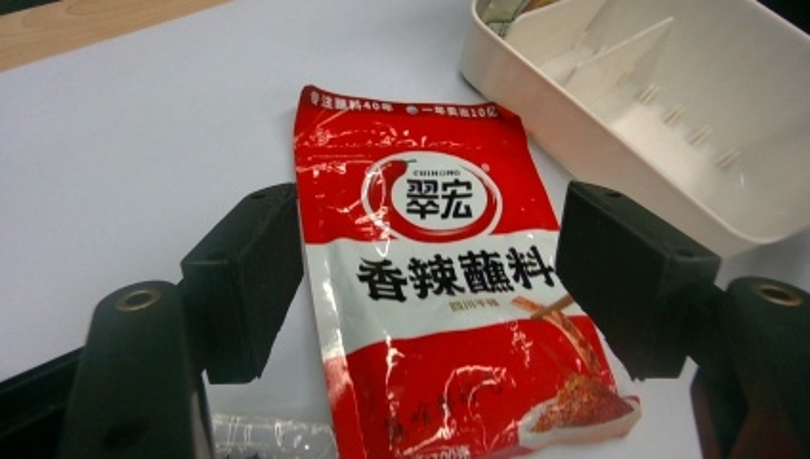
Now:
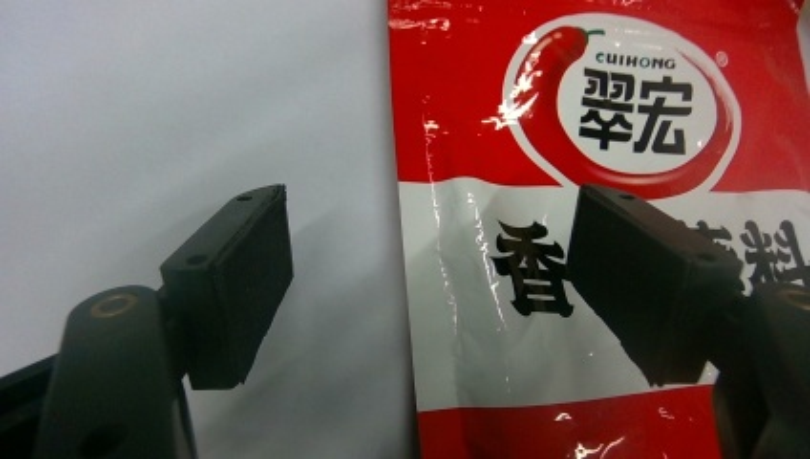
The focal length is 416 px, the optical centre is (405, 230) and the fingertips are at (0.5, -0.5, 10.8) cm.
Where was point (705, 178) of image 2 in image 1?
[485, 228]
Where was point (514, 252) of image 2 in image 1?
[370, 272]
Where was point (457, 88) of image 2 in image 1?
[335, 195]
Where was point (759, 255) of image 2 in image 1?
[516, 264]
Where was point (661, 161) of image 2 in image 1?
[458, 222]
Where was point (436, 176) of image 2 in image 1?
[325, 239]
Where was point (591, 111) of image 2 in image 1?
[413, 200]
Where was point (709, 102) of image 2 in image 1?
[482, 189]
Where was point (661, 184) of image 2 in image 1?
[460, 233]
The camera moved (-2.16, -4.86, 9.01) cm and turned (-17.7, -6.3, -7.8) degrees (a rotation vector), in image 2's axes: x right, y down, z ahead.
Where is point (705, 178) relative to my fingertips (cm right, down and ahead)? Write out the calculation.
In image 1: (485, 228)
Lens distortion: small
Corrected for the turn = (485, 228) rotated by (17.7, 6.3, 7.8) degrees = (548, 109)
Parallax in x = 548 − 705 = -157 px
Pixels from centre = 548 − 405 = 143 px
Depth = (focal length × move right − pixels from centre × move ahead) / parallax = (416 × (-2.16) − 143 × 9.01) / (-157) = (-898.56 − 1288.43) / (-157) = -2186.99 / (-157) = 13.9 cm
Right of the camera ≈ 10.2 cm
Down from the camera ≈ -1.7 cm
Offset = (right, down, depth) − fingertips = (10.2, -1.7, 13.9) − (0.5, -0.5, 10.8) = (9.7, -1.2, 3.1) cm
Between the fingers? no
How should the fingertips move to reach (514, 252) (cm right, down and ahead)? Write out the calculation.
In image 1: (370, 272)
Lens distortion: small
Corrected for the turn = (370, 272) rotated by (17.7, 6.3, 7.8) degrees = (419, 140)
Parallax in y = 140 − 252 = -112 px
Pixels from centre = 140 − 230 = -90 px
Depth = (focal length × move down − pixels from centre × move ahead) / parallax = (416 × (-4.86) − (-90) × 9.01) / (-112) = (-2021.76 − (-810.9)) / (-112) = -1210.86 / (-112) = 10.8 cm
Right of the camera = (x − centre x) × depth / focal length = (514 − 405) × 10.8 / 416 = 2.8 cm
Down from the camera = (y − centre y) × depth / focal length = (252 − 230) × 10.8 / 416 = 0.6 cm
Offset = (right, down, depth) − fingertips = (2.8, 0.6, 10.8) − (0.5, -0.5, 10.8) = (2.3, 1.1, 0.0) cm
Between the fingers? maybe
